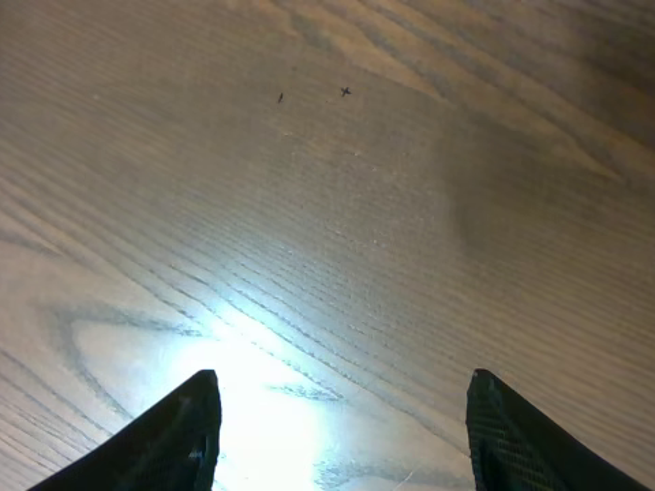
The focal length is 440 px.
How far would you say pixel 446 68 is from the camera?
9.82 inches

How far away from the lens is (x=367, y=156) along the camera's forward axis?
0.255m

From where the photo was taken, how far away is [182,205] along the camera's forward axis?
0.270 metres

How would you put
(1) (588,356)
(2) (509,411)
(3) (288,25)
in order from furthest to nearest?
(3) (288,25) > (1) (588,356) > (2) (509,411)

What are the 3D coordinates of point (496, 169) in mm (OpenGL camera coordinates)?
(95, 43, -246)

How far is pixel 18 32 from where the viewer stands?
283mm

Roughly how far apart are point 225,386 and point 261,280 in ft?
0.220

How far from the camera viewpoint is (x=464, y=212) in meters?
0.248

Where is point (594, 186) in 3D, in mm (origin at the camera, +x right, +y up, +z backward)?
(148, 33, -239)

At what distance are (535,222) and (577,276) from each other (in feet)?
0.123

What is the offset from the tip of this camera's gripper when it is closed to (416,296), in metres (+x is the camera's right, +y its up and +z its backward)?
(0.048, 0.005, -0.157)

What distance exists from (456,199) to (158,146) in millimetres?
180

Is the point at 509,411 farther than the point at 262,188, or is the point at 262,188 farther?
the point at 262,188

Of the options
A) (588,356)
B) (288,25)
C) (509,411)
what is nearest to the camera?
(509,411)

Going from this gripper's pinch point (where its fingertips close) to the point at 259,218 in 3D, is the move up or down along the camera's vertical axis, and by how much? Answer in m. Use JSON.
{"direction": "up", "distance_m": 0.050}

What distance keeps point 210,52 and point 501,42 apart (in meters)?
0.170

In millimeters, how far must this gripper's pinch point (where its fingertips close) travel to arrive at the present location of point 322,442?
182

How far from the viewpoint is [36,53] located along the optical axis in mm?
282

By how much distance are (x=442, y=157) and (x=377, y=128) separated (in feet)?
0.134

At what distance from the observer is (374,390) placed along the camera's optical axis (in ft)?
0.835

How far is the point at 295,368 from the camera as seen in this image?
0.855 ft

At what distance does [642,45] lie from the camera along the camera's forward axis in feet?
0.773

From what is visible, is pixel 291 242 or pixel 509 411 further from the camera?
pixel 291 242

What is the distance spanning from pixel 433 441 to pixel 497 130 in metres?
0.180

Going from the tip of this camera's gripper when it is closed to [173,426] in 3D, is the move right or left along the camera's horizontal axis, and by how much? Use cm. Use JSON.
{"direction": "left", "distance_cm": 2.7}

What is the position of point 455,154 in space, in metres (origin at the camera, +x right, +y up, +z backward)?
(0.073, 0.052, -0.249)
